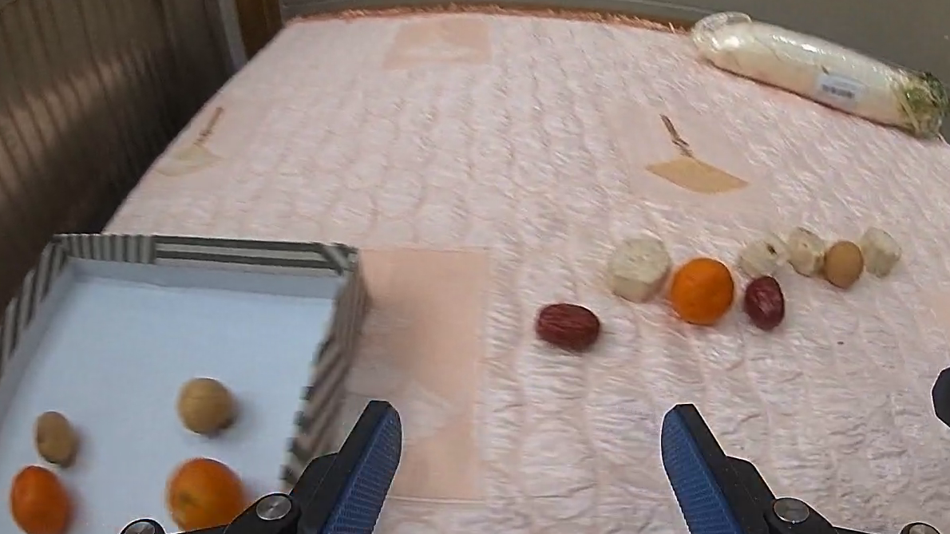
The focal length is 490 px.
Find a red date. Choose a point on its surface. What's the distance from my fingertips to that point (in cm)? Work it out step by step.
Where the fingertips would meet: at (527, 422), depth: about 13.1 cm
Red date: at (568, 327), depth: about 21.1 cm
Forward = object depth - fingertip depth = 21.1 - 13.1 = 8.0 cm
Right of the fingertips: about 1.7 cm
Down from the fingertips: about -2.1 cm
Straight-line distance = sqrt(forward^2 + right^2 + down^2) = sqrt(8.0^2 + 1.7^2 + (-2.1)^2) = 8.4 cm
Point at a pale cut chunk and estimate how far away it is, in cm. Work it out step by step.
Position in the image: (639, 268)
Edges: (625, 300), (652, 236)
Size in the image = sqrt((652 - 625)^2 + (300 - 236)^2) = 69 px
Physical size: about 3.5 cm
Distance = focal length * physical size / size in the image = 490 * 3.5 / 69 = 24.9 cm
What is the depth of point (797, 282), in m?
0.258
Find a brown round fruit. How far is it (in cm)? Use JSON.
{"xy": [843, 263], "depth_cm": 24.5}
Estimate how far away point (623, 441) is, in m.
0.190
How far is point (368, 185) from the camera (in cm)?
29.0
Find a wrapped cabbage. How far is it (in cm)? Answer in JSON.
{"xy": [823, 77], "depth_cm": 39.9}
